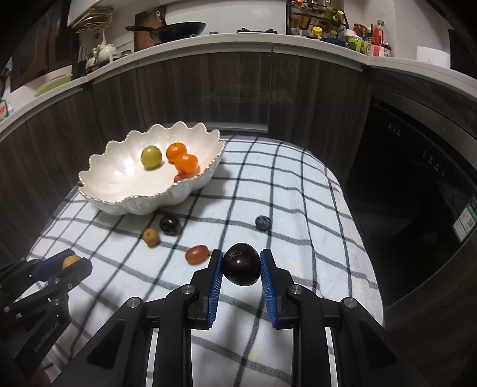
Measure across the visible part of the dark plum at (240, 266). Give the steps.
Actual span: about 2.6 cm
Endpoints: (232, 282), (252, 246)
Apparent span = sqrt((252 - 232)^2 + (282 - 246)^2) = 41 px
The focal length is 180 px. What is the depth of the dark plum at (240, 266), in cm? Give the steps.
Depth = focal length * actual span / apparent span = 180 * 2.6 / 41 = 11.4 cm
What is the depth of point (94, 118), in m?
0.726
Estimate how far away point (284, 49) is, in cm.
47.2
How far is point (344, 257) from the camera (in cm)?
20.0
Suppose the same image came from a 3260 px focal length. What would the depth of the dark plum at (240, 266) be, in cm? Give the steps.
Depth = focal length * actual span / apparent span = 3260 * 2.6 / 41 = 206.7 cm
